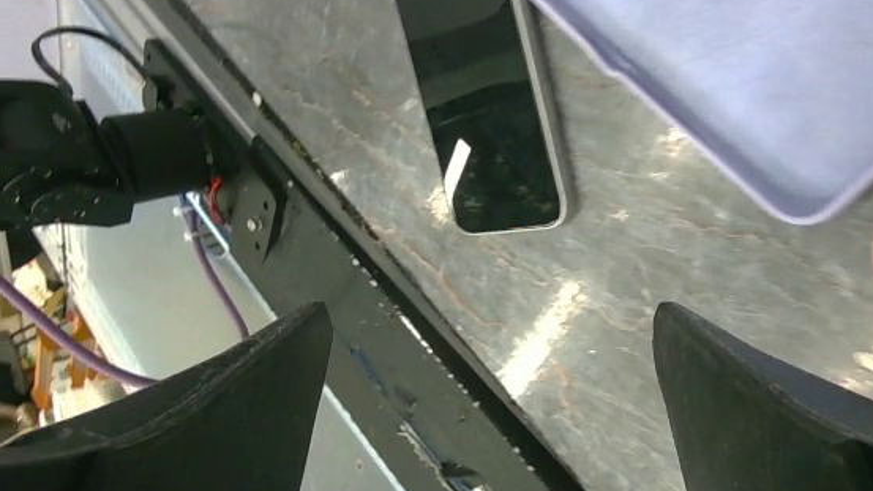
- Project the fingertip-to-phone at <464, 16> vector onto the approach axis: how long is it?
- 15.8 cm
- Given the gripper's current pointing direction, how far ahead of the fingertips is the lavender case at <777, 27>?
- 8.7 cm
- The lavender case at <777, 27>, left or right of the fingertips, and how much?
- right: 8.7 cm
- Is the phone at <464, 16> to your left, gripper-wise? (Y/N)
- Y
